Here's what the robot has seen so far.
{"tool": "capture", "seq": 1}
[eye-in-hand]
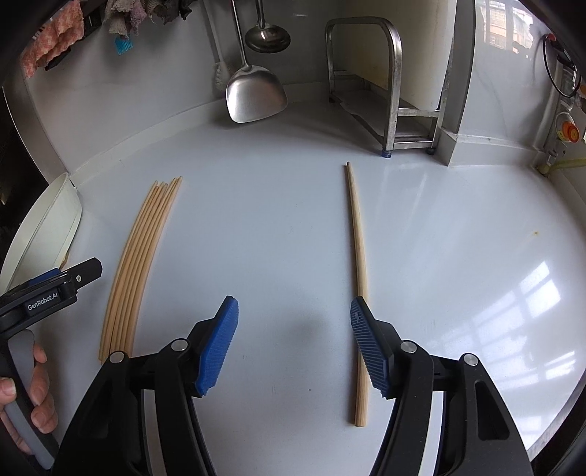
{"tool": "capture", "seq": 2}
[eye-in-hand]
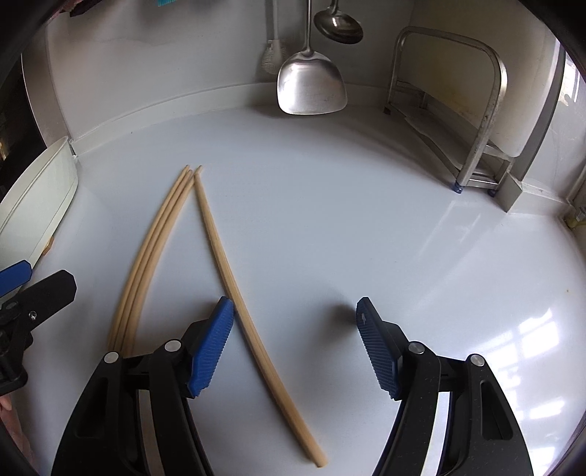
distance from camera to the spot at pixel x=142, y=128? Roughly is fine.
About 0.30 m.

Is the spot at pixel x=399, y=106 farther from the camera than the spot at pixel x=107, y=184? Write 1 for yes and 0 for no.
1

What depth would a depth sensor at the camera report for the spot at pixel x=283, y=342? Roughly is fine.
About 0.11 m.

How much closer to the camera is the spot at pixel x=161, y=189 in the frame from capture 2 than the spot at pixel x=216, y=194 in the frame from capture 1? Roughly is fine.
0.04 m.

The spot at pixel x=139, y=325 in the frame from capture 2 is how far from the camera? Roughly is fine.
About 0.11 m.

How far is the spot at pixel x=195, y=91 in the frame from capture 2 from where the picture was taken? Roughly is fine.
About 0.29 m.

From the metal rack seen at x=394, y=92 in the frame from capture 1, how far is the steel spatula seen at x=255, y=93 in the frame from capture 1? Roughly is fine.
About 0.21 m.

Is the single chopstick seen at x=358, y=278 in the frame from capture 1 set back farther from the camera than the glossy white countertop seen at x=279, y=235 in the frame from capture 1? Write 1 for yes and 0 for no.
0

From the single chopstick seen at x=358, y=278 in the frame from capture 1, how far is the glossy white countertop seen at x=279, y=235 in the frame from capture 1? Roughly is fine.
About 0.07 m.

